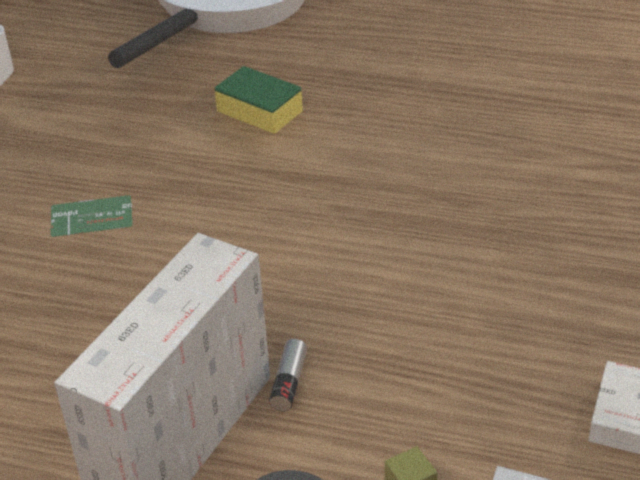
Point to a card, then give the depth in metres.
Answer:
(91,216), 1.254 metres

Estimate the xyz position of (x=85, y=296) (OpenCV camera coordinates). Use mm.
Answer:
(-232, 56, 1160)

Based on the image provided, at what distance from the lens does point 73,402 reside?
87.2 cm

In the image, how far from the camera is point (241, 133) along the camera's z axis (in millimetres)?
1361

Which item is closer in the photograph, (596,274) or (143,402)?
(143,402)

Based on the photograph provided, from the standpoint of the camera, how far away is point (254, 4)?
157.9 cm

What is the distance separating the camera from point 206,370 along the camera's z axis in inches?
37.36

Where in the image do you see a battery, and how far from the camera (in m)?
(288, 375), 1.042 m

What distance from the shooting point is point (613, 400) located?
1001mm

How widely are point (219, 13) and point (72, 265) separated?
0.45 meters

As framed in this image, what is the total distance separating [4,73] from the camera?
4.792 feet

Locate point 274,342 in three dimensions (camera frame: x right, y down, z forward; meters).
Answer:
(-0.043, 0.096, 1.103)

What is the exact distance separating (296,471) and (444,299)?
33.8cm

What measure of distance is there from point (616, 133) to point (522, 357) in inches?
14.80

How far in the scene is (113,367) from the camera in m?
0.88

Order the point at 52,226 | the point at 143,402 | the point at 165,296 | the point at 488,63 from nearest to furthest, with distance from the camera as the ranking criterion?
the point at 143,402
the point at 165,296
the point at 52,226
the point at 488,63

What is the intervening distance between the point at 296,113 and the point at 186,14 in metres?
0.22

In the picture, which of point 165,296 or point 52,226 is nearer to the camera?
point 165,296

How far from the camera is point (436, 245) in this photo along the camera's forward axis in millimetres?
1199
